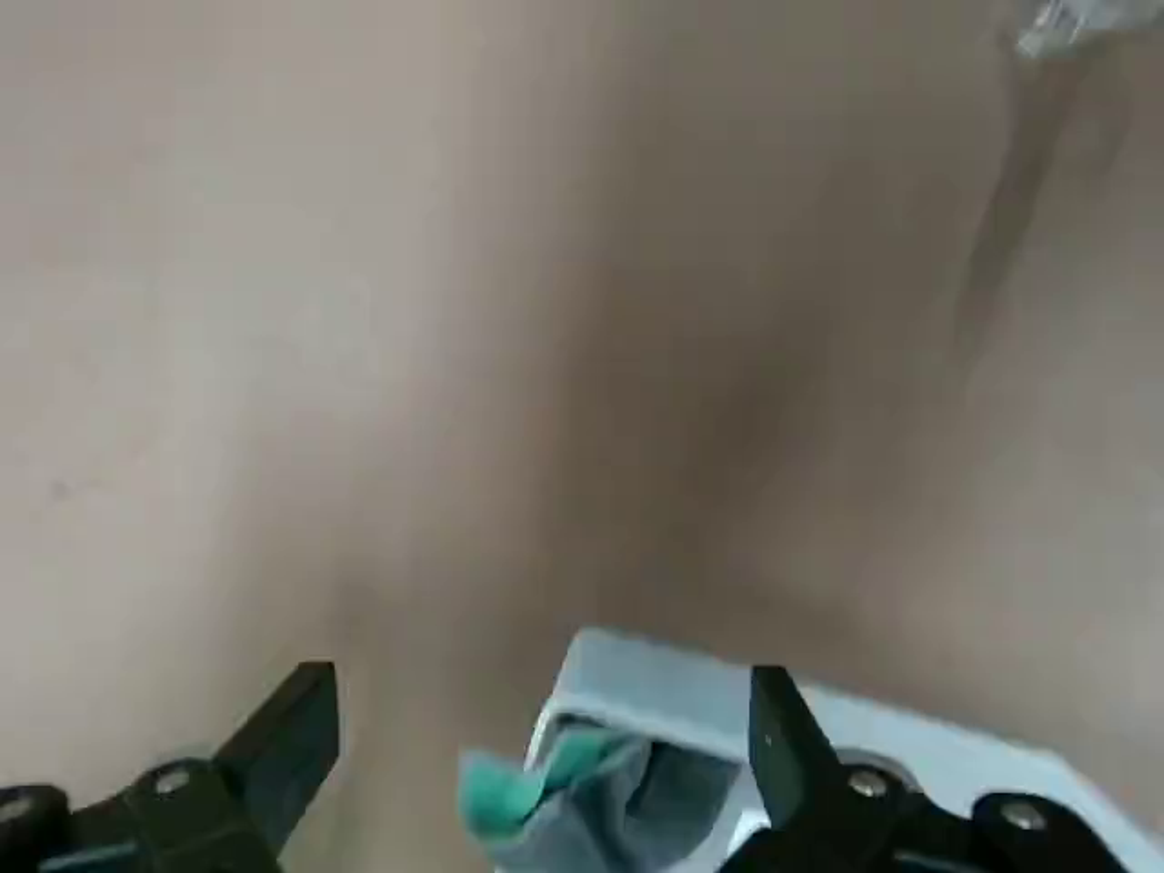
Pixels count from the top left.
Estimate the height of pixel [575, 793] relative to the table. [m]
0.083 metres.
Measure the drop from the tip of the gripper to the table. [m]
0.244 metres.
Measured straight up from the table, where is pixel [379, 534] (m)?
0.000 metres.
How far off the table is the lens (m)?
0.382 metres.
